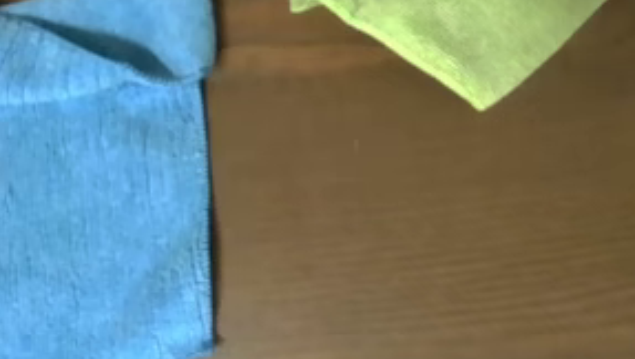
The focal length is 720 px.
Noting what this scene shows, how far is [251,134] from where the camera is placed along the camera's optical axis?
39.7cm

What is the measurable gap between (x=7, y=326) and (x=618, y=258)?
32.6 cm

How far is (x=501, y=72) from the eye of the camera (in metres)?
0.37

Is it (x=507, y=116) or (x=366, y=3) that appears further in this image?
(x=507, y=116)

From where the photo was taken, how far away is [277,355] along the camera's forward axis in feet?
1.26

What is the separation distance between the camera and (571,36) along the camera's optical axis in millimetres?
391

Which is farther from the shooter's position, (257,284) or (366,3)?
(257,284)

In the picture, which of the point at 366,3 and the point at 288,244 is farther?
the point at 288,244

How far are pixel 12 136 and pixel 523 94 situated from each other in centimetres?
27.9

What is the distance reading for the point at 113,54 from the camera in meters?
0.40

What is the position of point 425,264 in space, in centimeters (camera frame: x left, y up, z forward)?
(-5.9, -4.6, 38.3)

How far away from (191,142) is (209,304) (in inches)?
3.41

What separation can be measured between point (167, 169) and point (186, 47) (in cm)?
6.6

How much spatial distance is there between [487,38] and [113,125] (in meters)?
0.20

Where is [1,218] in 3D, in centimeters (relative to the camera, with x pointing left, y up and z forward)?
(16.6, -2.0, 40.0)

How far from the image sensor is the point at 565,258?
37.8 cm

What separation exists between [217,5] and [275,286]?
15.9 cm

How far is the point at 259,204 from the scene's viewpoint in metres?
0.39

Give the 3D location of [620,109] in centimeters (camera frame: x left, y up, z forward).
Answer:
(-17.0, 3.9, 38.5)

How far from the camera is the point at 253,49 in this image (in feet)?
1.32

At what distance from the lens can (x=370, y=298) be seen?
15.08 inches
